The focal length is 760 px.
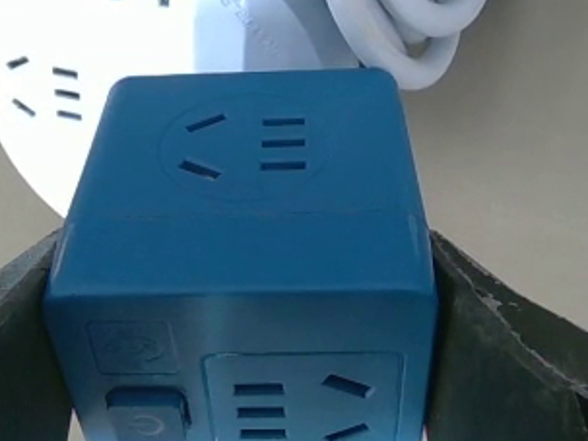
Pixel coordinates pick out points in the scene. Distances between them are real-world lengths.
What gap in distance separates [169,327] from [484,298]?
0.04 m

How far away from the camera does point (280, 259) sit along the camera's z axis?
112 millimetres

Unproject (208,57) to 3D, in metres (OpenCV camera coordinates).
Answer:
(-0.020, -0.039, 0.178)

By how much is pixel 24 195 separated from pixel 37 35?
0.275 ft

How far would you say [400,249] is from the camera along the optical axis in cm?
11.3

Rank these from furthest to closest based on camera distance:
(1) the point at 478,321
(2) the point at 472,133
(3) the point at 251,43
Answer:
(2) the point at 472,133 > (3) the point at 251,43 > (1) the point at 478,321

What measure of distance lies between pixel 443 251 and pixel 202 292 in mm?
44

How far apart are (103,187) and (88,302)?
2.2 centimetres

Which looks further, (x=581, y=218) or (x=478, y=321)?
(x=581, y=218)

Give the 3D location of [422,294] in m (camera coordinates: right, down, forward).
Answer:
(0.018, 0.010, 0.110)

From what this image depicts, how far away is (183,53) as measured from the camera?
180 millimetres

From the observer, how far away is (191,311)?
11.1cm

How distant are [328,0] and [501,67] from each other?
0.198ft

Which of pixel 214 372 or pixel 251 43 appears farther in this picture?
pixel 251 43

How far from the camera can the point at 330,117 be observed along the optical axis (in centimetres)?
13.4

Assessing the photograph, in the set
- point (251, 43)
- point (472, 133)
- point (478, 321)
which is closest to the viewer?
point (478, 321)

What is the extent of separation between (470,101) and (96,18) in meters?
0.10

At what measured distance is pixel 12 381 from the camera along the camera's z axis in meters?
0.10

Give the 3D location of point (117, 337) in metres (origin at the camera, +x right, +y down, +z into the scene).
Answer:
(-0.026, 0.017, 0.114)

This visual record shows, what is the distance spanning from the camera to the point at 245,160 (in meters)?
0.13

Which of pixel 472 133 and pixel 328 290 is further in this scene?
pixel 472 133

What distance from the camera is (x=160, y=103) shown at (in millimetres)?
138

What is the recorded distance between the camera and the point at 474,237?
228 mm
